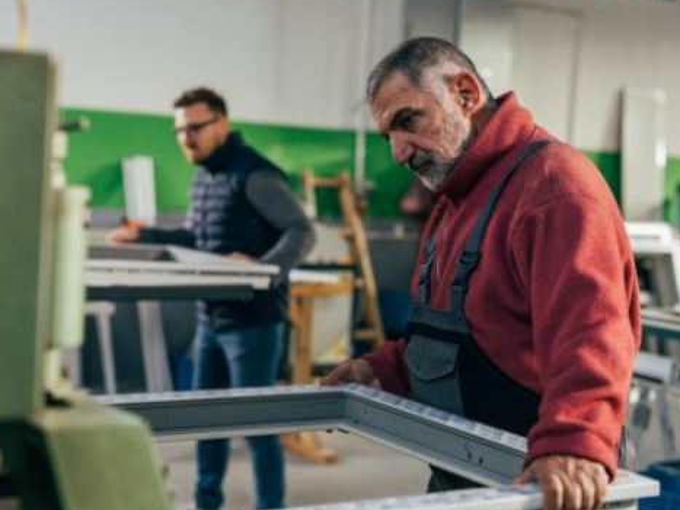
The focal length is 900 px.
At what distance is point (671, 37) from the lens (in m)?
7.60

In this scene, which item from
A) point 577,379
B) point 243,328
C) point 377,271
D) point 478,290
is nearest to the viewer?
point 577,379

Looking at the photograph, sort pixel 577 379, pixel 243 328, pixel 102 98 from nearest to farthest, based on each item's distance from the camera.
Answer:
pixel 577 379 → pixel 243 328 → pixel 102 98

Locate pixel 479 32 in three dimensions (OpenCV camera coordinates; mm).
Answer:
(978, -1554, 6299)

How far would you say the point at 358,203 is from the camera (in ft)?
20.0

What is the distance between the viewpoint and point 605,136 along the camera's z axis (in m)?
7.29

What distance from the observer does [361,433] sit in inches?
62.4

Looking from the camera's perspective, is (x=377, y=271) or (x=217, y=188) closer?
(x=217, y=188)

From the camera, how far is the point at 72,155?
5.24 metres

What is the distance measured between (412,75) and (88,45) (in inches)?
165

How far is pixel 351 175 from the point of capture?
20.4ft

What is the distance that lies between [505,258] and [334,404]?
1.49 ft

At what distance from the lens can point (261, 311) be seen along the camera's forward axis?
317 cm

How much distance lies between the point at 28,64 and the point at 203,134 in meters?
2.60

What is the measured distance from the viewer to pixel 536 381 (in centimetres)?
139

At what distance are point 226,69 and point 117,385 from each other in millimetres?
2090

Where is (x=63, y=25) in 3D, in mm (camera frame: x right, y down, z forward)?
(-1599, -1325, 5195)

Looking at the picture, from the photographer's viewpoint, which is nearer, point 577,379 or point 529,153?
point 577,379

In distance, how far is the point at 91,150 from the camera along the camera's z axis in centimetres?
531

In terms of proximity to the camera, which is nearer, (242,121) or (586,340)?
(586,340)

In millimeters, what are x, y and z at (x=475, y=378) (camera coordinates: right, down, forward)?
(220, 200, 1450)

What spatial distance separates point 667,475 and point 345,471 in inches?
57.3

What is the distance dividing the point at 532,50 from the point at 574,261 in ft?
19.8
